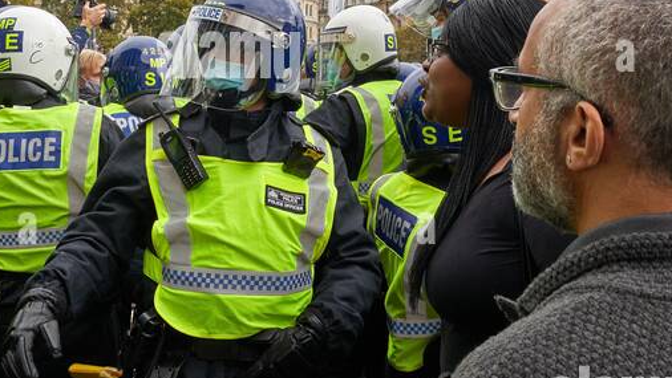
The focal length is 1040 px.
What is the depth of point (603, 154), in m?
0.956
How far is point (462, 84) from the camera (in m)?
1.819
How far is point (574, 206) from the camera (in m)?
1.000
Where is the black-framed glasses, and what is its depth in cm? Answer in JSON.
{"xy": [526, 81], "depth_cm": 102.8}
